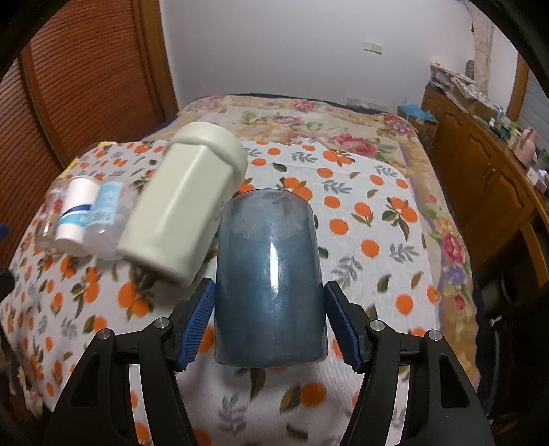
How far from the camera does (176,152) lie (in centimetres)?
15.9

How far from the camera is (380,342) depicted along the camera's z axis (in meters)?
0.063

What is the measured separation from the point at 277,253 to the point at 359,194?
0.176 m

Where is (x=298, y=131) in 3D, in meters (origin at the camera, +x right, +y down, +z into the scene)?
(0.125, -0.417, 0.848)

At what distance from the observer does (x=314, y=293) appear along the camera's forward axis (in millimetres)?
104

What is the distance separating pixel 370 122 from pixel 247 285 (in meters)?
1.173

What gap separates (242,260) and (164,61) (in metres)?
2.322

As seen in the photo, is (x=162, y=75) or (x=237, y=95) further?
(x=162, y=75)

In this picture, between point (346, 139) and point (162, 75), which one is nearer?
point (346, 139)

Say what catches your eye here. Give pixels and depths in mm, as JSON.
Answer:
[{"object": "translucent blue cup", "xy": [269, 281], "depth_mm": 101}]

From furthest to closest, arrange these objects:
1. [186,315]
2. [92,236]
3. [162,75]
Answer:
1. [162,75]
2. [92,236]
3. [186,315]

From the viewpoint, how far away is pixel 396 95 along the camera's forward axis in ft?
4.740

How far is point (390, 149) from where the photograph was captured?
785mm

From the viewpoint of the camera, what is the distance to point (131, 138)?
89.4cm

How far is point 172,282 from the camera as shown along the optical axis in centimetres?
15.7

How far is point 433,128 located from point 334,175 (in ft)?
5.425

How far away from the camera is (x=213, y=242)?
0.654 ft

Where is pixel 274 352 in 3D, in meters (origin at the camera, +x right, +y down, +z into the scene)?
(0.002, 0.058, 0.086)
